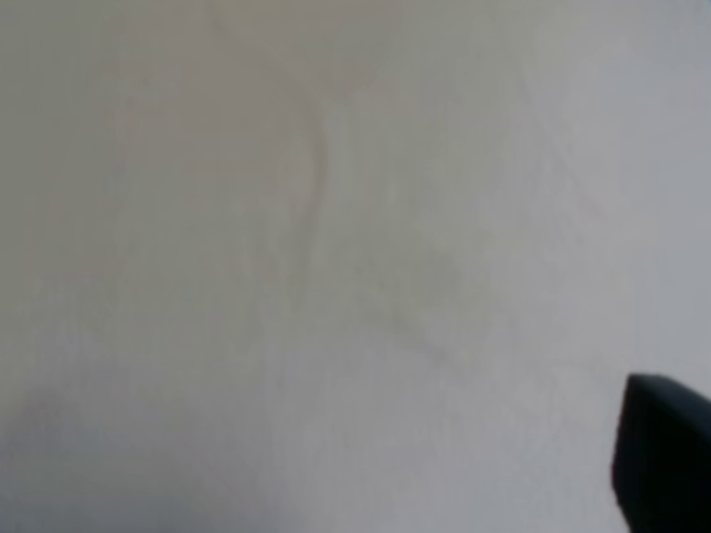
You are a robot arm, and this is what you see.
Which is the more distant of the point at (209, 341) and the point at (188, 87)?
The point at (188, 87).
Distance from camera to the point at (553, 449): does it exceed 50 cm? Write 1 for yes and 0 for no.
0
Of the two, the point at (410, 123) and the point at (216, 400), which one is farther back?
The point at (410, 123).
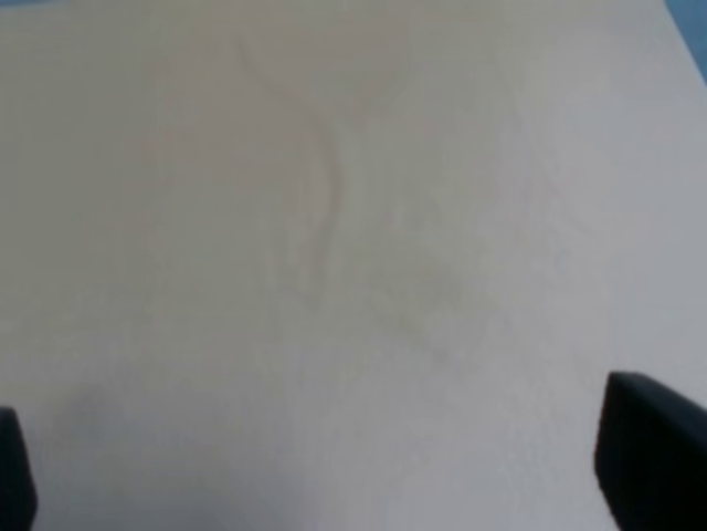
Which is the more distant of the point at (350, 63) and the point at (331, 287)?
The point at (350, 63).
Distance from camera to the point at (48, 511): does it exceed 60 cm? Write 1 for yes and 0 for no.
0
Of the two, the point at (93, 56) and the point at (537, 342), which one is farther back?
The point at (93, 56).
